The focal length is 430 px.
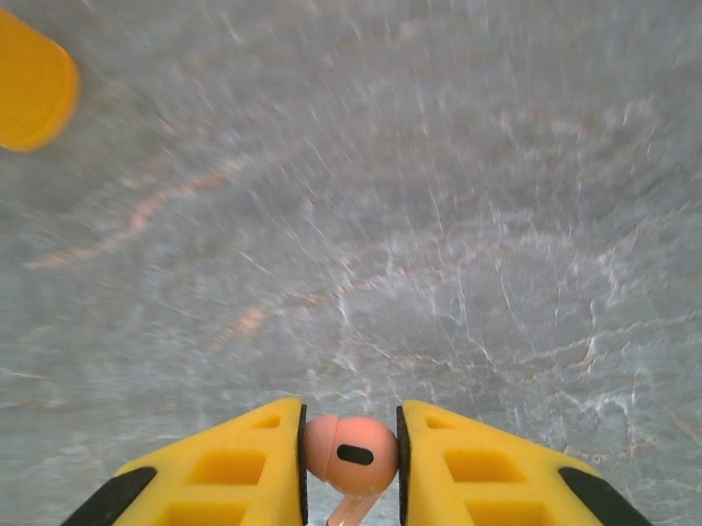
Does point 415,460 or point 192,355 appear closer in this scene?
point 415,460

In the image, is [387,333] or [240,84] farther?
[240,84]

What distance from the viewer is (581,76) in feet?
0.797

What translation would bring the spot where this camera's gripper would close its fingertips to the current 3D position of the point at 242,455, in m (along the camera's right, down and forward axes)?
(-0.019, -0.003, -0.024)

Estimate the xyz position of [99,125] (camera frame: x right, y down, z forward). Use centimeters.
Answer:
(-19.2, -10.1, 31.9)

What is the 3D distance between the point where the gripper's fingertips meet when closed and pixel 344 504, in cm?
2.1

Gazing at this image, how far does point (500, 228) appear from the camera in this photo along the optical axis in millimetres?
242

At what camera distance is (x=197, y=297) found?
0.281 metres

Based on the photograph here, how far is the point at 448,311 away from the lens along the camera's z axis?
24.3cm

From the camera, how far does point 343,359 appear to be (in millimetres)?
253

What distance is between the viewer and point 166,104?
307 millimetres

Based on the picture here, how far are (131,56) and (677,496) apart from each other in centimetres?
43.7

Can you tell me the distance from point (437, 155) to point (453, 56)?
64mm

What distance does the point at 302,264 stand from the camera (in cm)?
26.7

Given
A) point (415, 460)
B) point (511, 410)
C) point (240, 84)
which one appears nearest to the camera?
point (415, 460)

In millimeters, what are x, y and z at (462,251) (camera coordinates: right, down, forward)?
(61, -5, 245)

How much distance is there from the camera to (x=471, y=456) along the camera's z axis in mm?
69

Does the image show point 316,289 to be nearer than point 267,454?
No

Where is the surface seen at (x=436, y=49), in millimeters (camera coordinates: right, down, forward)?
(50, -131, 265)

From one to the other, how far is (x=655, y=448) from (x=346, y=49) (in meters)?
0.287

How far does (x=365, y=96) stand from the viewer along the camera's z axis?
0.272 meters

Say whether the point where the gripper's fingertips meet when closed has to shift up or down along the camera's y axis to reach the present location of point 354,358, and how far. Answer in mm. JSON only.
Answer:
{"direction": "down", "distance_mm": 23}

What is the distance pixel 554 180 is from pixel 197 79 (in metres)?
0.247

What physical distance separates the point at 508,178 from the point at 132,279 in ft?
0.833

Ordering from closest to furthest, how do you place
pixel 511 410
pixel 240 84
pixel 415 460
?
pixel 415 460 < pixel 511 410 < pixel 240 84

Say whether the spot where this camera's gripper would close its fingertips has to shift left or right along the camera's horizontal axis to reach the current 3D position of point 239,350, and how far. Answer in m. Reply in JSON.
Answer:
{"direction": "left", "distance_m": 0.073}
